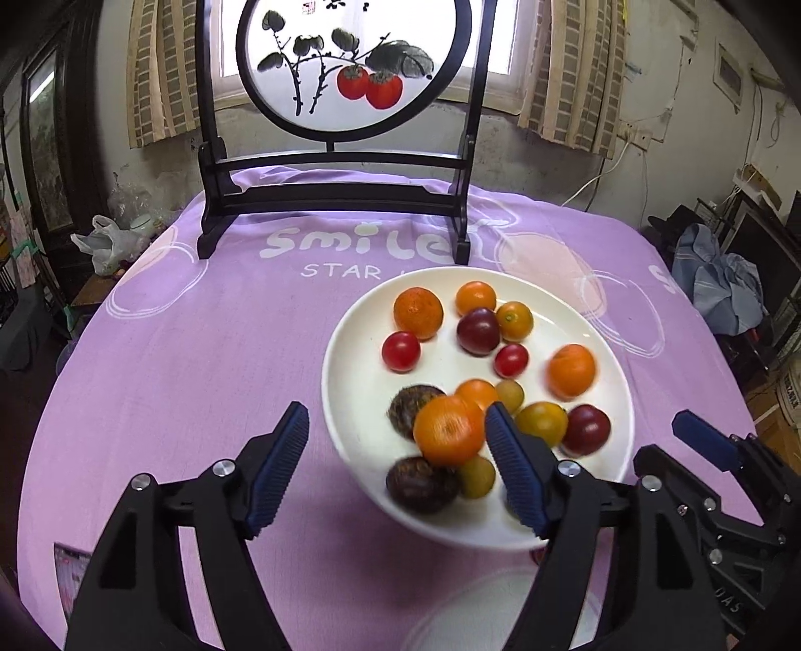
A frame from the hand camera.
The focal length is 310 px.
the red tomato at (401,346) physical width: 0.030 meters
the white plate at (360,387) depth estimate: 0.227 meters
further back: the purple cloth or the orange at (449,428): the purple cloth
